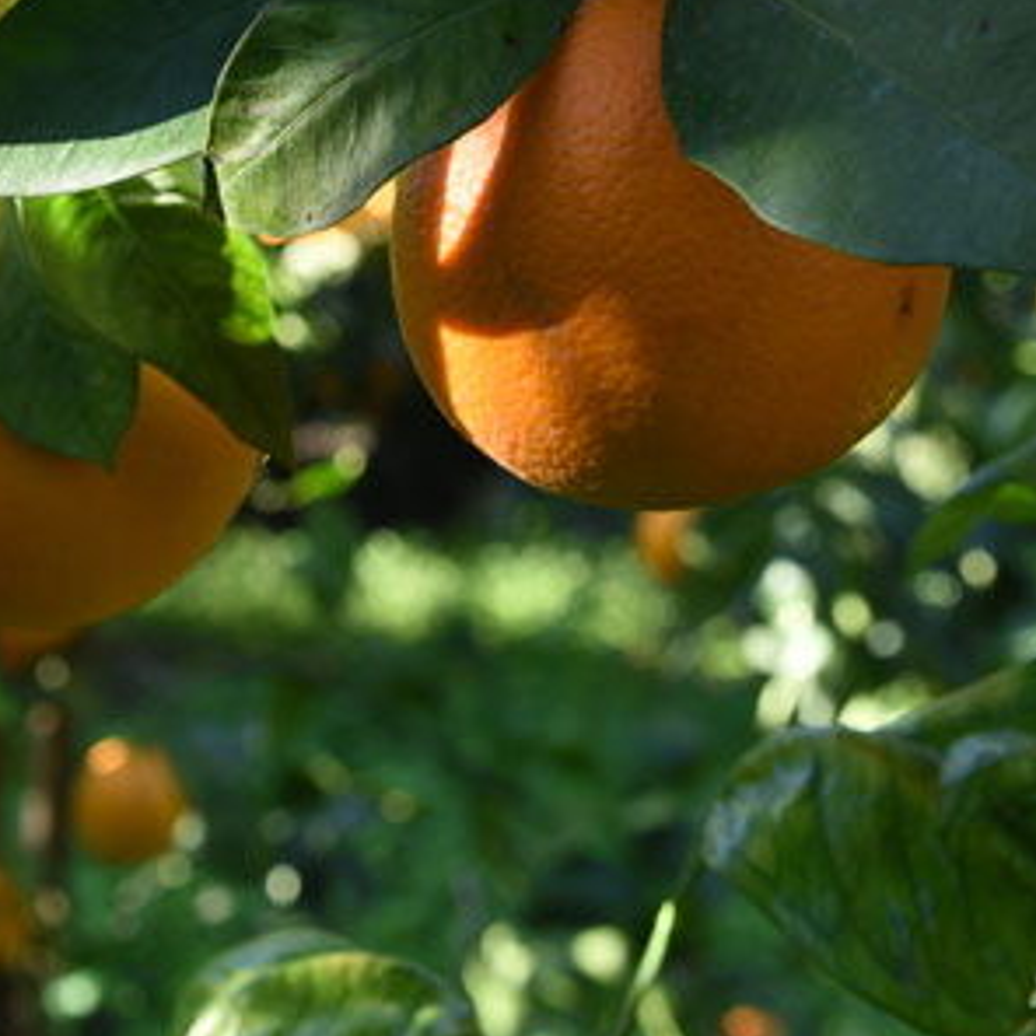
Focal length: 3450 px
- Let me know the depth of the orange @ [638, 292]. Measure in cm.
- 52.5 cm
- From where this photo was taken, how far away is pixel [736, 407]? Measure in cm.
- 53.2 cm
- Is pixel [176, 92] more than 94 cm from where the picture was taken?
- No
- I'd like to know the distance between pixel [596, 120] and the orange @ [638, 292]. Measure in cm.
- 2.7 cm
